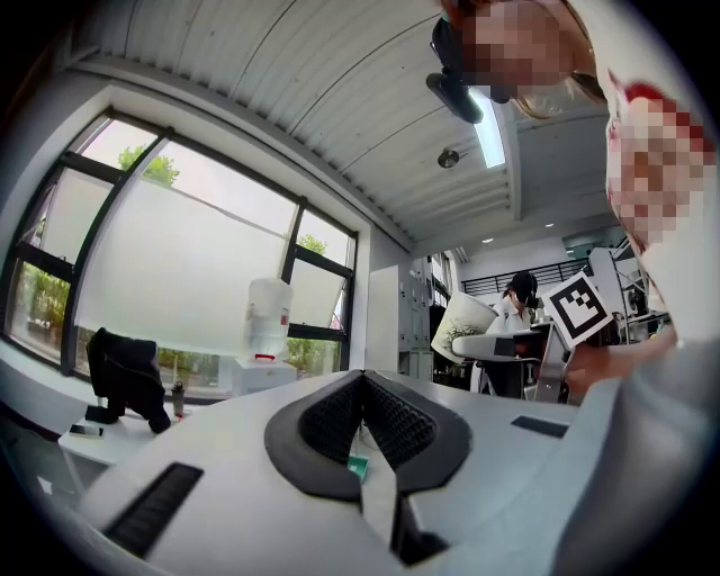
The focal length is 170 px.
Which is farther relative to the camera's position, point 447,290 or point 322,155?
point 447,290

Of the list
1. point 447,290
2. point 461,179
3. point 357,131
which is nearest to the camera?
point 357,131

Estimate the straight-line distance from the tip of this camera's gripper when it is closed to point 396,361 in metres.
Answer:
1.61

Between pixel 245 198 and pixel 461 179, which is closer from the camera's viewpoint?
pixel 245 198

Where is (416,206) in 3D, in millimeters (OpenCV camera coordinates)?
(829, -1219, 2311)

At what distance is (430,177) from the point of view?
1.79m

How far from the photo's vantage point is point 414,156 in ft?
5.10

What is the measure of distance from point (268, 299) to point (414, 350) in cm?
156.6

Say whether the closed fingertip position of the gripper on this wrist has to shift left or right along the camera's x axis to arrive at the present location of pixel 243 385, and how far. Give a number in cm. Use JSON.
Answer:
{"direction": "left", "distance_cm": 56.6}

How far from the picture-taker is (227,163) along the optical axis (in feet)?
3.99

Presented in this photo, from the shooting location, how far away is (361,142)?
1.45 m

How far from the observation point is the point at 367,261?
218.9 cm

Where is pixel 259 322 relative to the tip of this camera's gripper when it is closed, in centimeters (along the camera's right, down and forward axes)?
(-55.7, 13.2, 71.4)

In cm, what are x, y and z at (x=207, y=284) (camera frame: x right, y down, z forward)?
(-125.7, -3.3, 110.6)

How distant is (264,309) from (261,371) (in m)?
0.33

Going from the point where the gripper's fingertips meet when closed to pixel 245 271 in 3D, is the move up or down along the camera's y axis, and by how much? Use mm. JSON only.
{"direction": "up", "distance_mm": 203}

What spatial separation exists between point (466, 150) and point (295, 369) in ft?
8.28

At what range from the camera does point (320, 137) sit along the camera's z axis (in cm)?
139.9

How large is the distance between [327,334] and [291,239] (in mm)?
1121

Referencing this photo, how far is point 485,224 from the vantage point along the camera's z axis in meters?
2.26

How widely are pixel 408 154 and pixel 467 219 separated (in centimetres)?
158.5

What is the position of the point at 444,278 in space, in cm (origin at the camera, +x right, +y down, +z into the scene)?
(335.1, -38.5, 635.4)

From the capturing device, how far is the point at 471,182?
1.76 meters

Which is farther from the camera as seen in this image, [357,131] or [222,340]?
[357,131]

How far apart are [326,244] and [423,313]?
156.4 cm

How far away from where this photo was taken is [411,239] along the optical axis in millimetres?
3114

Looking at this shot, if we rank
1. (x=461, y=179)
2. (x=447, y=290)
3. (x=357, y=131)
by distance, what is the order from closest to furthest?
(x=357, y=131) < (x=461, y=179) < (x=447, y=290)
